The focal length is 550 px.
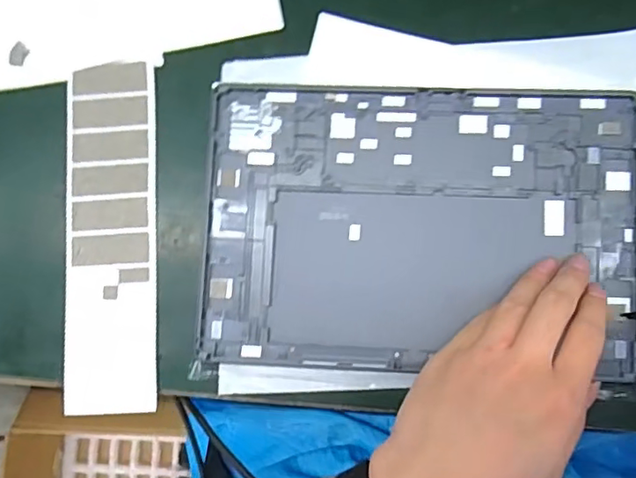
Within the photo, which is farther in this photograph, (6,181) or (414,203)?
(6,181)

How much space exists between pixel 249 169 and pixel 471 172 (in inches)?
5.31

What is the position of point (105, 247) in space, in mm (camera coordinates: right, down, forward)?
(-131, 6, 354)

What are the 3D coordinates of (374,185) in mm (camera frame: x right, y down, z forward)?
(34, -32, 330)

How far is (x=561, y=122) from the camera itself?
31.7 centimetres

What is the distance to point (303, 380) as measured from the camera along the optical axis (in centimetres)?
32.1

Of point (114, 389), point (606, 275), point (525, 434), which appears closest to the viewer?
point (525, 434)

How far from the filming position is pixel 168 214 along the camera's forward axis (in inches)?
13.77

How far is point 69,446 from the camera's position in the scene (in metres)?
0.927

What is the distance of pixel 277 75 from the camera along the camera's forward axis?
34.6cm

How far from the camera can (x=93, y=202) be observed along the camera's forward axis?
1.179ft

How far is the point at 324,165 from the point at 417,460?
0.176 m

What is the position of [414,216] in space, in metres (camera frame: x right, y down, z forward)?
(0.058, -0.014, 0.324)

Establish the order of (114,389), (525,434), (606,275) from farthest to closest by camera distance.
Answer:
(114,389) > (606,275) > (525,434)

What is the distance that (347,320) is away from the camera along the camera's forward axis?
32.5cm

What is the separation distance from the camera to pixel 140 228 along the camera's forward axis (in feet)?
1.152

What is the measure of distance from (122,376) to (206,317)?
0.204ft

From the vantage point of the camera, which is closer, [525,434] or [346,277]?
[525,434]

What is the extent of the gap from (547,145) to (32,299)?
326 mm

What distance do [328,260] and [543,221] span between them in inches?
5.09

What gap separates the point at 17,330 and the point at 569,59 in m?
0.374

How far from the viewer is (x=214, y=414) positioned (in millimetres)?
478

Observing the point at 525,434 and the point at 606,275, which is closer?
the point at 525,434
